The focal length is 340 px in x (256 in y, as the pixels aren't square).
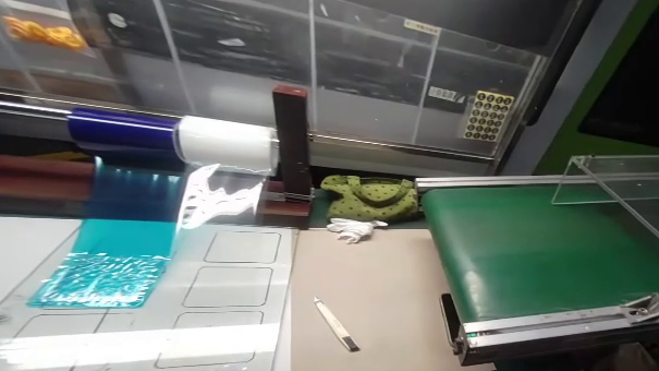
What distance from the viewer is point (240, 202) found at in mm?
719

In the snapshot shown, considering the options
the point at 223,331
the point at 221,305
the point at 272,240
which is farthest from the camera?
the point at 272,240

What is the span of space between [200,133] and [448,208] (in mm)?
460

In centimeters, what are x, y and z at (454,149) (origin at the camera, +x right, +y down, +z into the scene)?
(31.5, -13.6, 90.2)

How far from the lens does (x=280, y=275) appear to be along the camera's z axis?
0.681m

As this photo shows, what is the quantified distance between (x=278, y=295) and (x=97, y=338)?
0.230m

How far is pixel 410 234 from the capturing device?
0.810 m

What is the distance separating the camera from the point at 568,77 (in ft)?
2.549

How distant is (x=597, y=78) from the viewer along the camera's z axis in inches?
31.05

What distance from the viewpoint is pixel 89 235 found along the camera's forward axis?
77.6 centimetres

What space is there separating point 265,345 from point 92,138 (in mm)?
524

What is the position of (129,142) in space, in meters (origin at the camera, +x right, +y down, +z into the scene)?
(-0.304, -0.073, 0.777)

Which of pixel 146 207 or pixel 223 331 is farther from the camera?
pixel 146 207

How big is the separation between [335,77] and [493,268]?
590 mm

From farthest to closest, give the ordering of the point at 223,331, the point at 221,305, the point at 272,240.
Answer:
the point at 272,240 → the point at 221,305 → the point at 223,331

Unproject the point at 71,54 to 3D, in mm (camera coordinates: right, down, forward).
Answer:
(-368, -245, 830)

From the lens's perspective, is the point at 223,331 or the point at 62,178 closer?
the point at 223,331

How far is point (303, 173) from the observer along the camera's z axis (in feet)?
2.624

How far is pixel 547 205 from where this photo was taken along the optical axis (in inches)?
22.52

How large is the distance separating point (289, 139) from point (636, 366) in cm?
105.8

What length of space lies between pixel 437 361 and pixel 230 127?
655 mm

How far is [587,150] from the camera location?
882 mm
